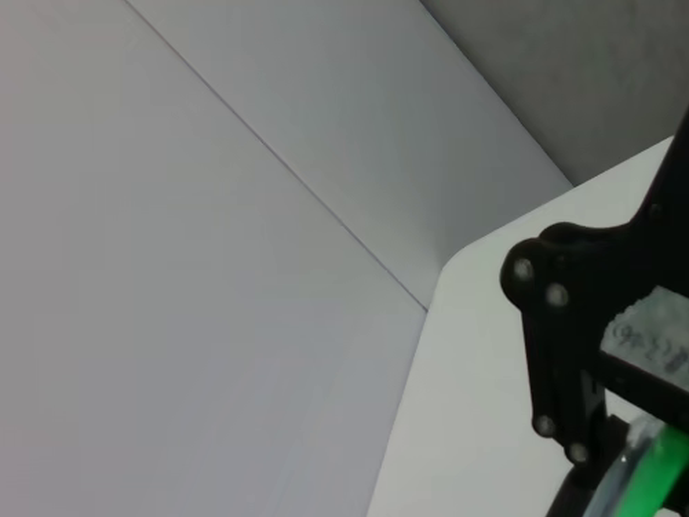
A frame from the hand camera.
Query: What's the front-to-back distance from the spot at pixel column 407, row 408 to the spot at pixel column 471, row 104, relative to the camera? Round it.
Result: 0.17 m
Query: Determine the distance from the spot at pixel column 430, row 54 to the spot at pixel column 471, row 104. Round it.
Result: 0.06 m
Query: I want to know how far the spot at pixel column 418, row 22 is from the point at column 640, row 498. Round it.
Result: 0.64 m
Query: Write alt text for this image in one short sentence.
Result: A black jointed gripper reaches in from the right in front of plain pale surfaces.
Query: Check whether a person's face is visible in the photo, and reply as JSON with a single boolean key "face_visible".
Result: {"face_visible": false}
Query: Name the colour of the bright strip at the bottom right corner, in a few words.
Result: Bright green
